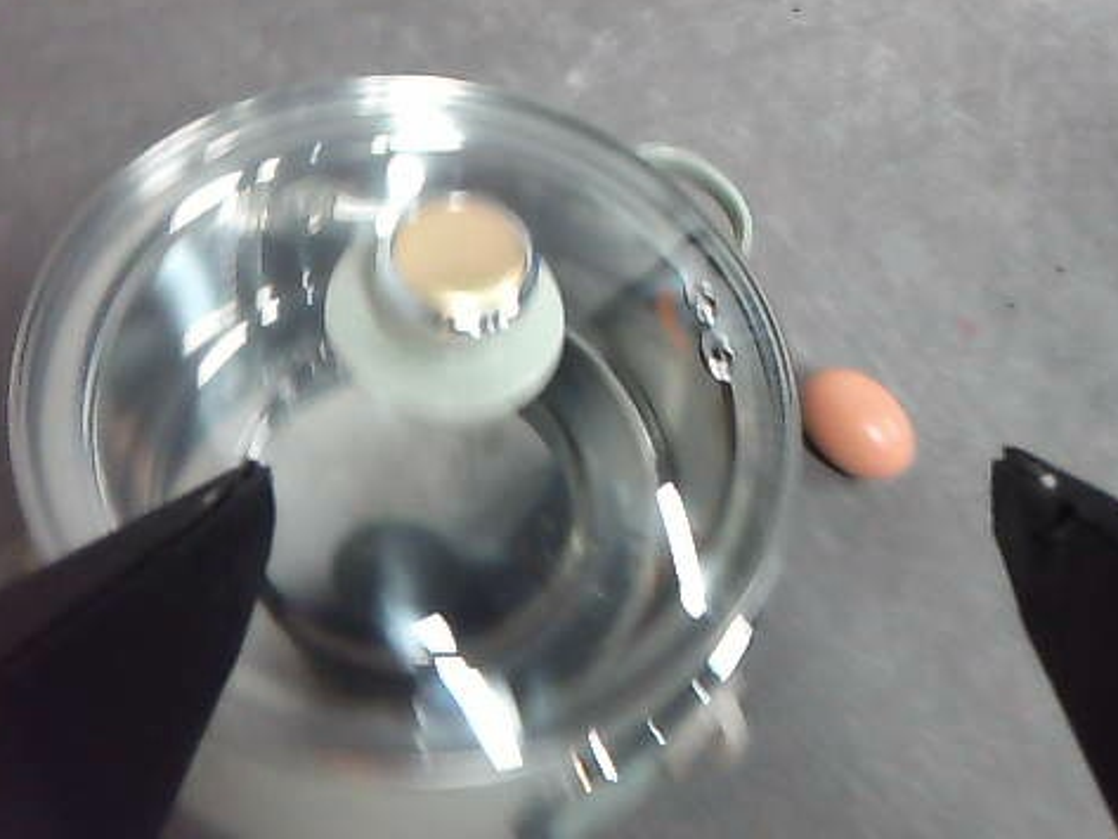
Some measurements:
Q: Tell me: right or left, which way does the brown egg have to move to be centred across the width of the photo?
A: Left
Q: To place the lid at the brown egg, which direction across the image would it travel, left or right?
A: Right
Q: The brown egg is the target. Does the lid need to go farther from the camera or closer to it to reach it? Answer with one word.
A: Farther
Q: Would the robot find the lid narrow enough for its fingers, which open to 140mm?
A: No
